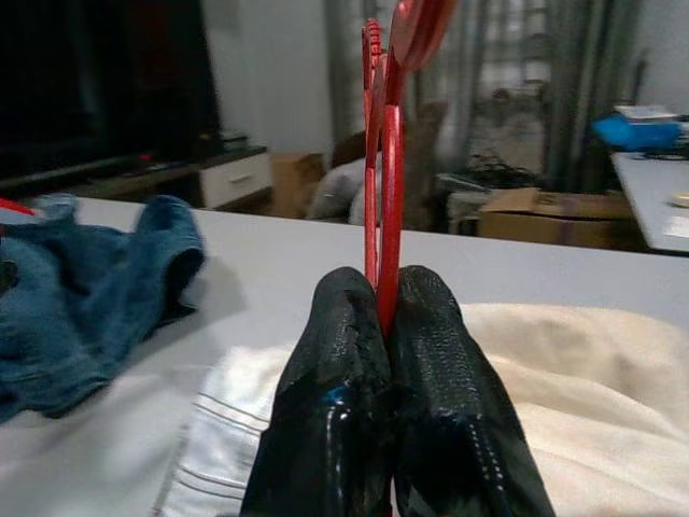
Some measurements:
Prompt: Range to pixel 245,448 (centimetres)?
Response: Approximately 22.2 cm

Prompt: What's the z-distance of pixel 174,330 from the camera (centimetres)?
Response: Approximately 51.2 cm

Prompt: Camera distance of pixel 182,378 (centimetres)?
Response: Approximately 42.3 cm

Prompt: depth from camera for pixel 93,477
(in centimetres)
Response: Approximately 32.0 cm

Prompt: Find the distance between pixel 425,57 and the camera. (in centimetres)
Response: Approximately 7.0 cm

